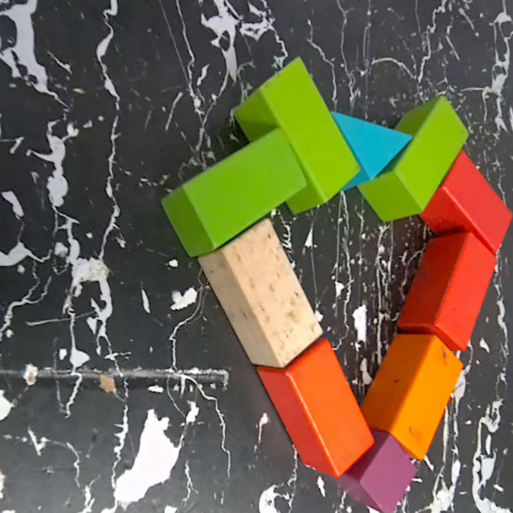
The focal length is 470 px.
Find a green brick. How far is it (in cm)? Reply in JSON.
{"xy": [287, 106], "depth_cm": 22.1}
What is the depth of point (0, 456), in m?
0.195
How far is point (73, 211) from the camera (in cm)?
20.9
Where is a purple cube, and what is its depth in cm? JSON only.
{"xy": [376, 481], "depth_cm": 24.2}
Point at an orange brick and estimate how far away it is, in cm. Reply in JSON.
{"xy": [311, 393], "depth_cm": 22.6}
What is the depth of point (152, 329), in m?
0.224
